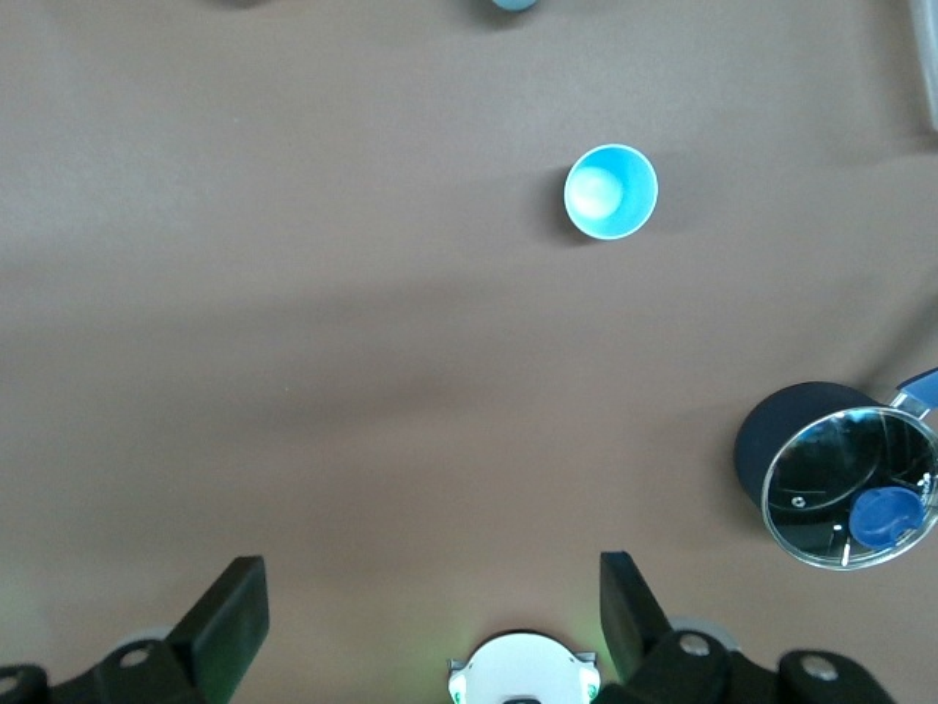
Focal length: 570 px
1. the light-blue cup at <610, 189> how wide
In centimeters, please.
About 8.8 cm across.
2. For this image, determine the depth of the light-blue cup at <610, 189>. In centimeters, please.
Maybe 54.0 cm.
